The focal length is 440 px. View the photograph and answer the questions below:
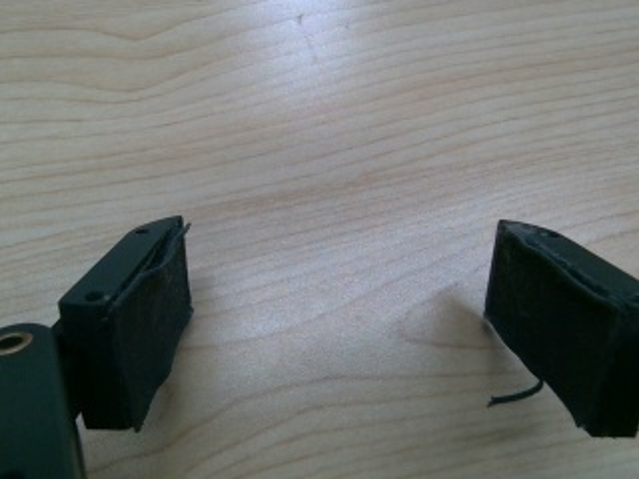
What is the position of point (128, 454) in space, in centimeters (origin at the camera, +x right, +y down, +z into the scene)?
(-4.1, 4.7, 9.1)

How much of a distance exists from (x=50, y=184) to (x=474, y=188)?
0.123m

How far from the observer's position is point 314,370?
0.337ft

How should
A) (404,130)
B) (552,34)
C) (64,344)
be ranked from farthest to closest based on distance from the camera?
1. (552,34)
2. (404,130)
3. (64,344)

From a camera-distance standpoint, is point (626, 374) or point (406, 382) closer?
point (626, 374)

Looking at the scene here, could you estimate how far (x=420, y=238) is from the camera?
12.1cm

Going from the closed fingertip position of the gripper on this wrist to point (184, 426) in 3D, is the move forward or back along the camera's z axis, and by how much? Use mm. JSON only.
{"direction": "back", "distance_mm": 19}

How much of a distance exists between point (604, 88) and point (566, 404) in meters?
0.124

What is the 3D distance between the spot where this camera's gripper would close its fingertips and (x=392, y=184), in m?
0.033

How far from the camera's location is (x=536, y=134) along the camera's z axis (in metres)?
0.141

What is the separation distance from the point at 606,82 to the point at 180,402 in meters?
0.169

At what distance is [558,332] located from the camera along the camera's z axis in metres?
0.076

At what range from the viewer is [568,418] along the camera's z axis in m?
0.102

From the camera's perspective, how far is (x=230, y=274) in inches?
4.41

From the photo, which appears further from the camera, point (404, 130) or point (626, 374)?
point (404, 130)

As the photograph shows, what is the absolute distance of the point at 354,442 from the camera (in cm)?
9.6

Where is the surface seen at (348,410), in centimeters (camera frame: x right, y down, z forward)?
(0.6, 3.9, 9.9)

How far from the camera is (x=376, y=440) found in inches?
3.80

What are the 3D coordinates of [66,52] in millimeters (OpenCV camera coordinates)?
(-86, -64, 142)

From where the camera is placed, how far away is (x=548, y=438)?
0.327 feet

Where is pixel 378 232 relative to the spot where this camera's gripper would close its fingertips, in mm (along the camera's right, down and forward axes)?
(13, -9, 7)

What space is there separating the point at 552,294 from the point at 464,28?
12.2 centimetres

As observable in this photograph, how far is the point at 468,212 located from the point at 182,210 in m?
0.081

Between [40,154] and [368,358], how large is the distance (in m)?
0.111

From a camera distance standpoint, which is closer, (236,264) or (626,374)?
(626,374)

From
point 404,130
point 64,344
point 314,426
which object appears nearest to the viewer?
point 64,344

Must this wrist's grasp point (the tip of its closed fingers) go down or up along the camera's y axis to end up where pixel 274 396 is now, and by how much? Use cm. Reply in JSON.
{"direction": "down", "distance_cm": 2.9}
